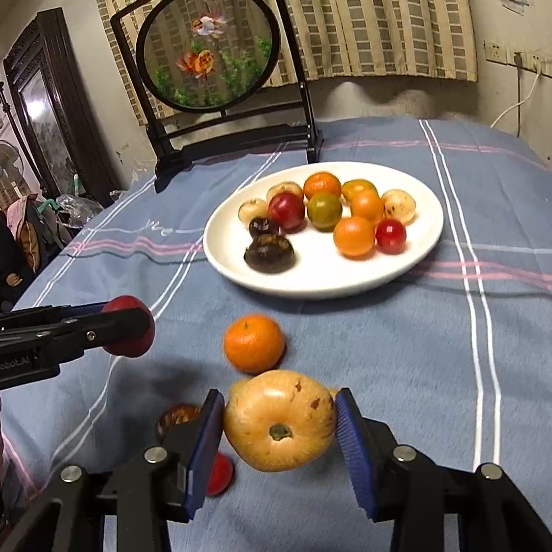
Q: Estimate depth: the small red fruit at column 390, row 233. No need to be exact. Don't use digits.
A: twenty-five centimetres
Q: 2 centimetres of clearance, enough for the tan-yellow round fruit at column 278, row 423? True or false?
A: false
Q: Give your best guess for how wide the dark brown fruit at column 270, row 252 is. No need to be exact. Don't use digits.
A: five centimetres
Q: how far is the tan-yellow round fruit at column 278, row 423 from the small red fruit at column 390, row 233 in real life
No need to be exact. Don't use digits.
A: twenty-one centimetres
Q: Do you think the white plate or the tan-yellow round fruit at column 278, row 423 is closer to the camera?
A: the tan-yellow round fruit
